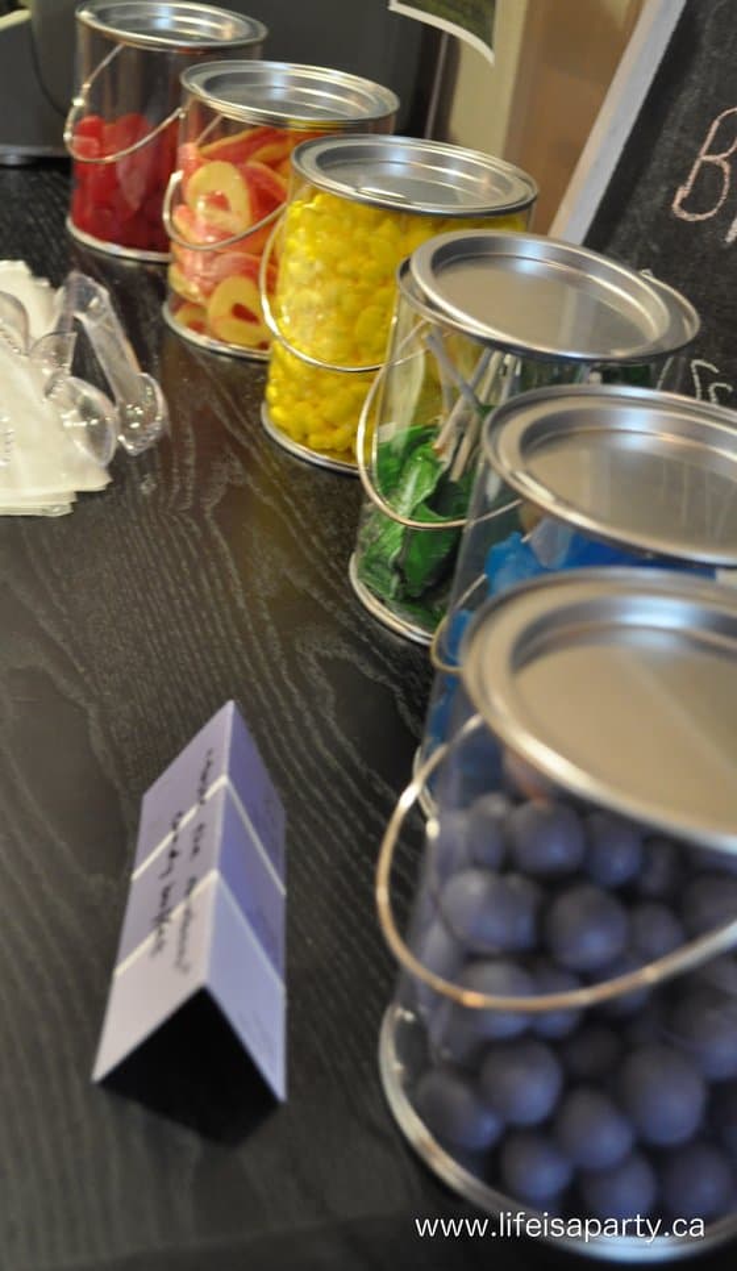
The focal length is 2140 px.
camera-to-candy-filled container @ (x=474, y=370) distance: 74.4 cm
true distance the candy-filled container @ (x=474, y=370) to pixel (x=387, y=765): 14.1 cm
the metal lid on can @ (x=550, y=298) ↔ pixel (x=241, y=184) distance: 24.3 cm
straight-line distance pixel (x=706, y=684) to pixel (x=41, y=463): 38.7 cm
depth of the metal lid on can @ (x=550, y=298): 77.6 cm
